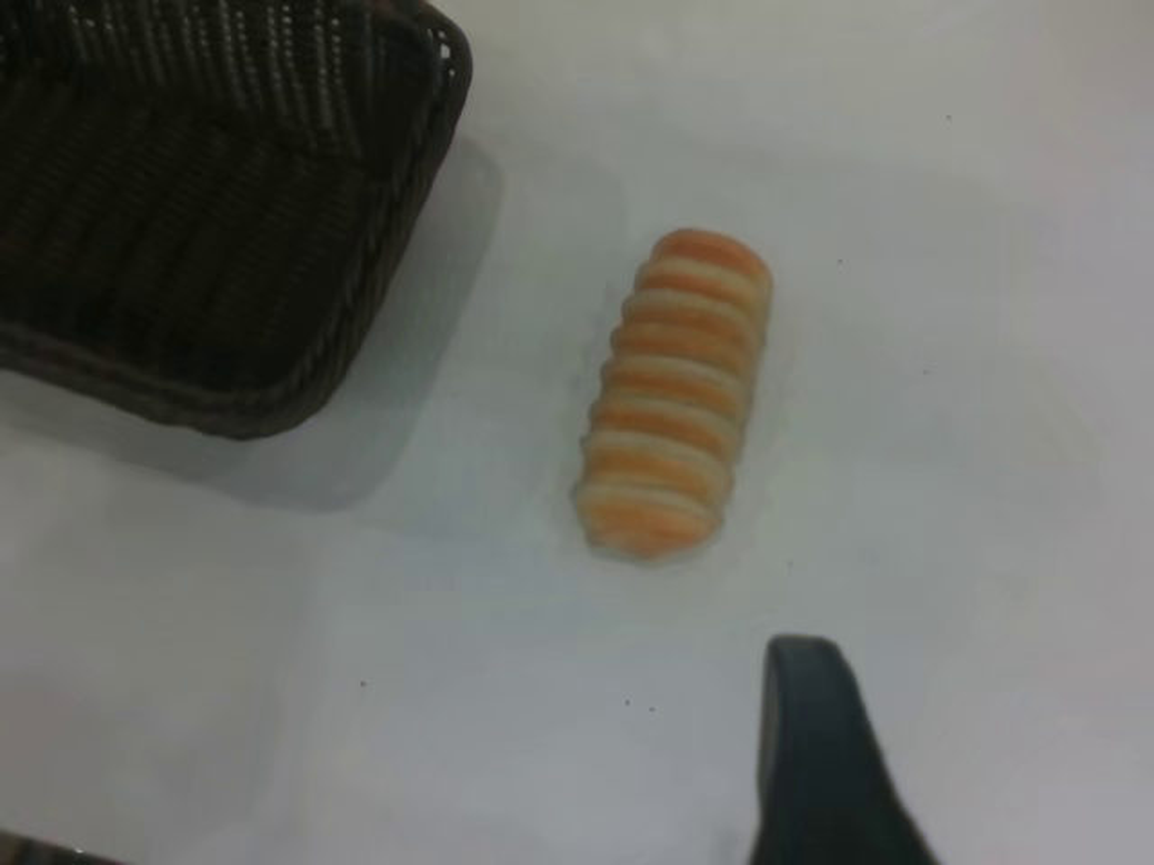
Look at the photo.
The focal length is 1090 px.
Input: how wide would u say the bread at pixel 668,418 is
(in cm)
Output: roughly 6.1 cm
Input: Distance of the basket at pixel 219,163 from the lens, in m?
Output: roughly 0.537 m
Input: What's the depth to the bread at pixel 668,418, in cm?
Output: roughly 43.7 cm
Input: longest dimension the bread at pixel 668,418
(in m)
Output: roughly 0.143 m
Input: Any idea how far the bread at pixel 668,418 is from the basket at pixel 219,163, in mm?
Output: roughly 264 mm
